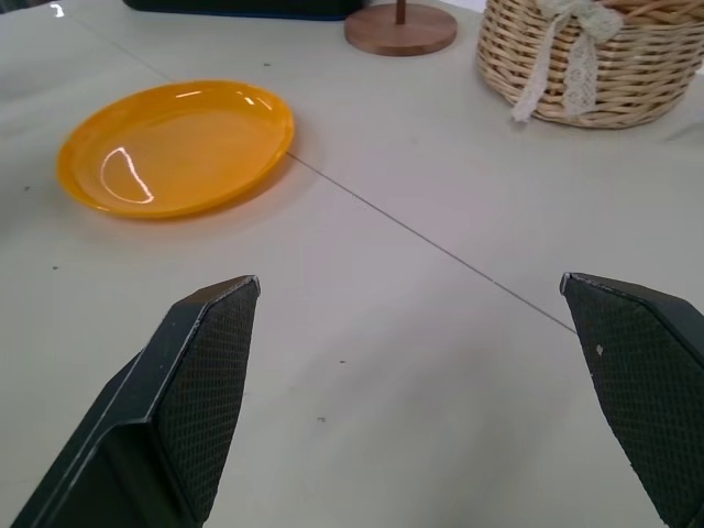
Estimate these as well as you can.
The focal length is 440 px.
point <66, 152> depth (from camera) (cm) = 35.8
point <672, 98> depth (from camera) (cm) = 39.3
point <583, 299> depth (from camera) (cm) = 9.5
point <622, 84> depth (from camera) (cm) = 37.0
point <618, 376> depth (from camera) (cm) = 8.2
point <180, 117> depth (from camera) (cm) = 42.9
